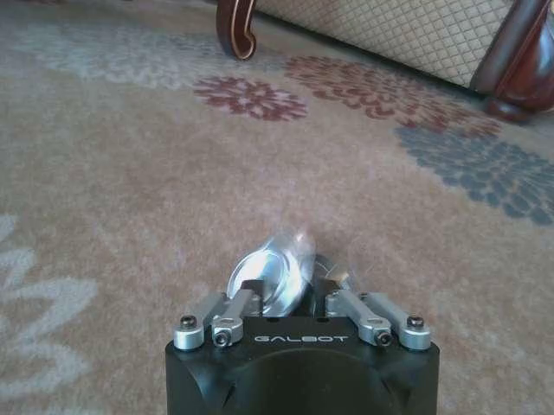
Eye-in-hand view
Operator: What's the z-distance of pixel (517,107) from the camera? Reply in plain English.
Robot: Measured from the camera, pixel (517,107) is 31.8 in away.
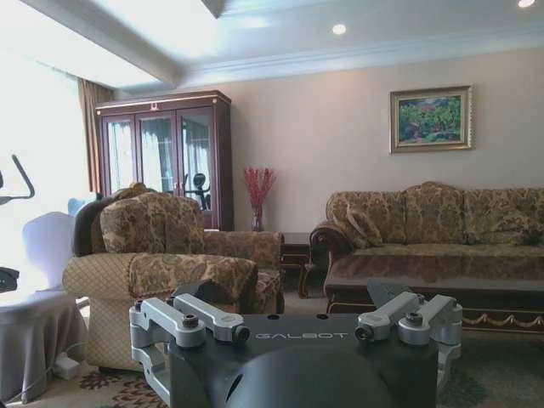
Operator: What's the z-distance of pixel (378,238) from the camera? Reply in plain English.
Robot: Measured from the camera, pixel (378,238) is 110.0 in away.
